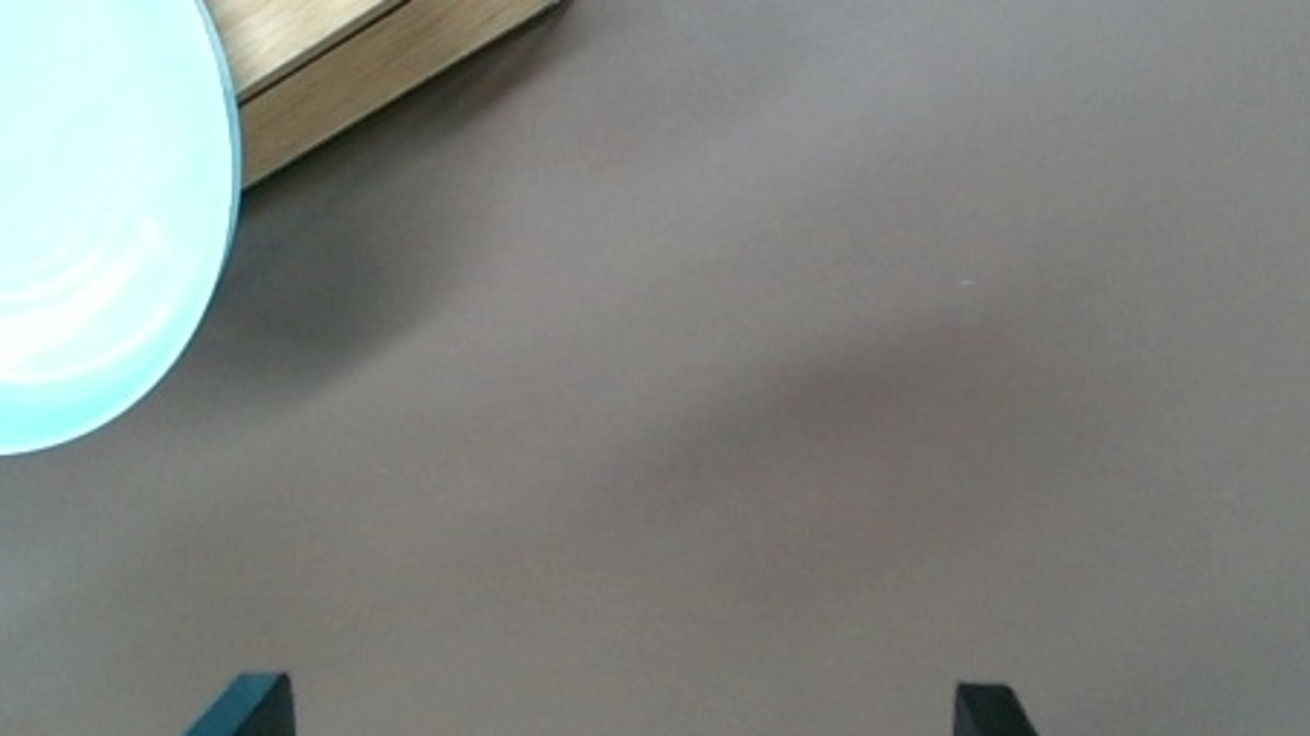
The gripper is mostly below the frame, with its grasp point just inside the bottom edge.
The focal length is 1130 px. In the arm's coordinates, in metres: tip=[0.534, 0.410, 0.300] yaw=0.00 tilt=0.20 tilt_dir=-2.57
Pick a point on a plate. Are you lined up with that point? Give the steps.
Plate: pixel (10, 108)
Where the gripper would land: (798, 283)
Error right in the image: about -0.204 m
Error up in the image: about 0.080 m
Image right, in the arm's axes = (cos(yaw), sin(yaw)) = (cos(0.00), sin(0.00)) = (1.000, 0.000)
Image up, in the arm's axes = (-sin(yaw), cos(yaw)) = (0.000, 1.000)
Move = error right * image right + error up * image up = -0.204 * (1.000, 0.000) + 0.080 * (0.000, 1.000) = (-0.204, 0.080) m
Goal = tip + move = (0.534, 0.410) + (-0.204, 0.080) = (0.330, 0.490) m
Length of the move = sqrt((-0.204)^2 + 0.080^2) = 0.219 m
Lined up (within 0.02 m)? 0.219 >= 0.02, so no
